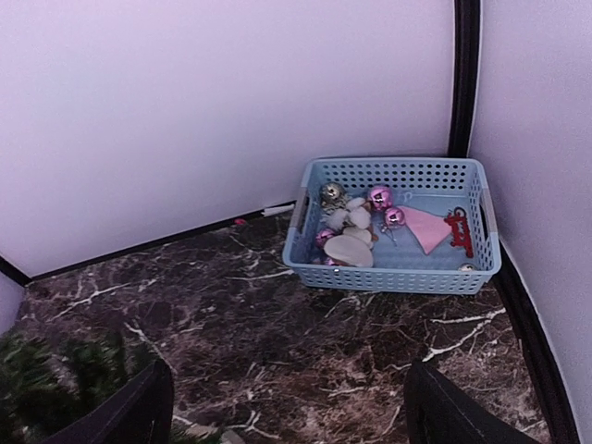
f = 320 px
**Question:** please estimate depth for the point at <383, 67>
**Answer:** 43.3 cm

**Question:** please estimate depth for the point at <91, 164>
**Answer:** 49.7 cm

**Question:** please estimate depth for the point at <47, 333>
**Answer:** 56.8 cm

**Question:** please estimate depth for the point at <252, 239>
**Answer:** 57.8 cm

**Question:** please estimate depth for the point at <367, 152>
**Answer:** 55.9 cm

**Question:** please estimate depth for the point at <94, 348>
**Answer:** 51.6 cm

**Question:** Tell me if the point at <520, 297> is nearer to the camera than 20 cm.
**Answer:** No

